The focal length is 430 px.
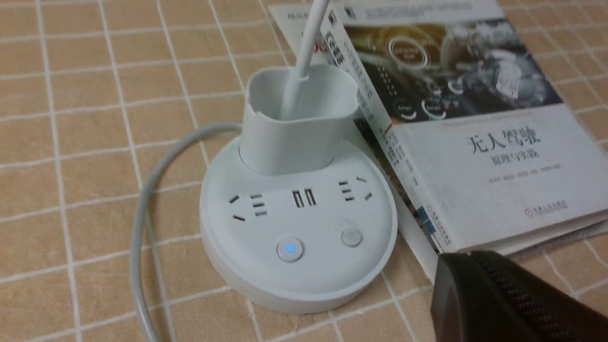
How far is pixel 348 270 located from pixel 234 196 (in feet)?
0.29

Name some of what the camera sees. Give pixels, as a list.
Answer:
- cord (140, 228)

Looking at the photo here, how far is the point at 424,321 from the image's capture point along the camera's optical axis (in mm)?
292

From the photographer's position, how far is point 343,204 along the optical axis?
29.6 centimetres

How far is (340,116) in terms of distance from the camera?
26.3cm

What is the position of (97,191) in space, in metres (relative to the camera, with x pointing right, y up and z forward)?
(-0.144, -0.011, 0.298)

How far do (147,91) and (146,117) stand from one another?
0.086 ft

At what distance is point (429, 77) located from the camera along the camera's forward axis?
1.253 ft

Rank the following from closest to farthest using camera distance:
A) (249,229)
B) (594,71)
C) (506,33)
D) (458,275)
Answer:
(458,275), (249,229), (506,33), (594,71)

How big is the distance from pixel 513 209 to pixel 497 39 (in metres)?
0.21

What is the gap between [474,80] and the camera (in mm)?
396

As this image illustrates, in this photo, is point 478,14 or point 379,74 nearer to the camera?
point 379,74

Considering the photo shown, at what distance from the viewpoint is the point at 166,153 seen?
0.33m

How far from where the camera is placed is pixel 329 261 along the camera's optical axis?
269 mm

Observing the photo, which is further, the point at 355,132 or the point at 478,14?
the point at 478,14

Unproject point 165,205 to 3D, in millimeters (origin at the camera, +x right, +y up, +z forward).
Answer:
(-99, -21, 303)

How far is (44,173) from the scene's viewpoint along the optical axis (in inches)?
11.74

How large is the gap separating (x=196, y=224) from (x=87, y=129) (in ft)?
0.37
